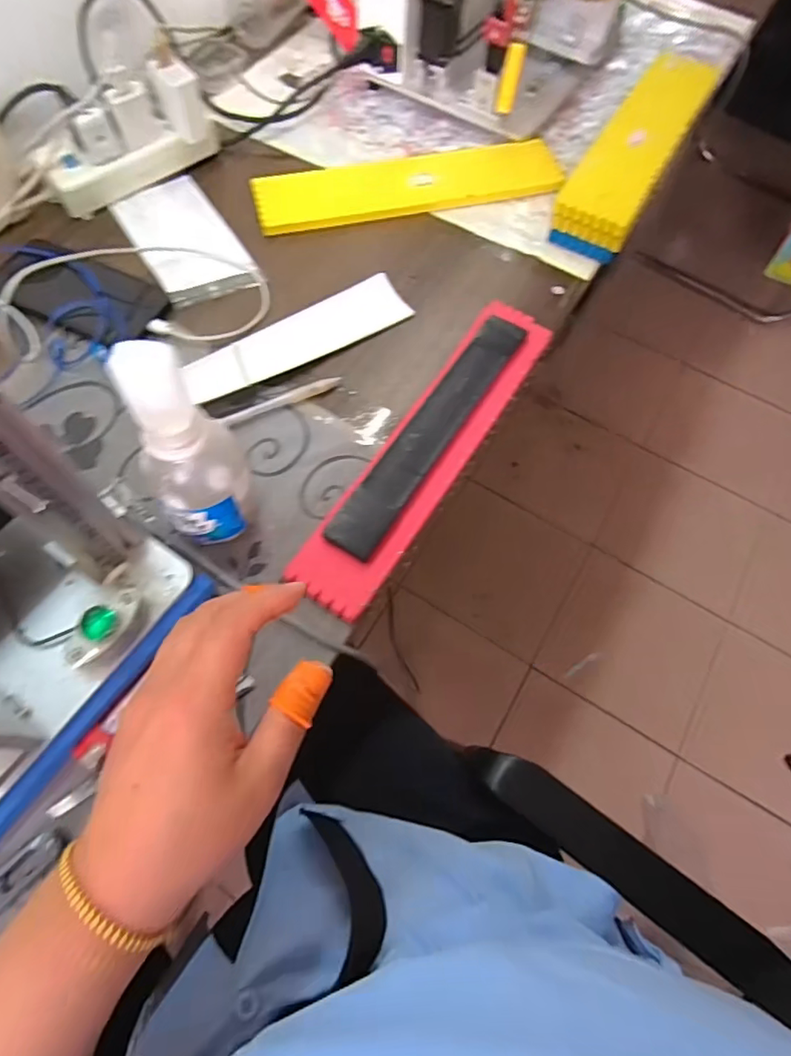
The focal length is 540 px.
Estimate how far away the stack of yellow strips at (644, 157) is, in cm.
63.9
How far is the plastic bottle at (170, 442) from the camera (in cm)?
36.2
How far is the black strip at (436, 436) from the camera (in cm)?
46.3
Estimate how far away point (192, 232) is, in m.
0.561
